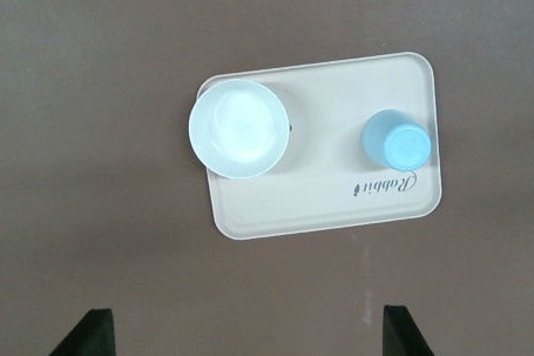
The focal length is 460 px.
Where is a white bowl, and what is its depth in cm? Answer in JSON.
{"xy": [238, 128], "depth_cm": 57.7}
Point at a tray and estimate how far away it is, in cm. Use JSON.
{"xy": [323, 205], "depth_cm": 61.3}
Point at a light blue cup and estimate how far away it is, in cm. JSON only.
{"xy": [394, 141], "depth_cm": 51.4}
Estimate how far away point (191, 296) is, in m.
0.63
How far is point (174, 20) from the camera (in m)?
0.57
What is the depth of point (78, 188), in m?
0.60
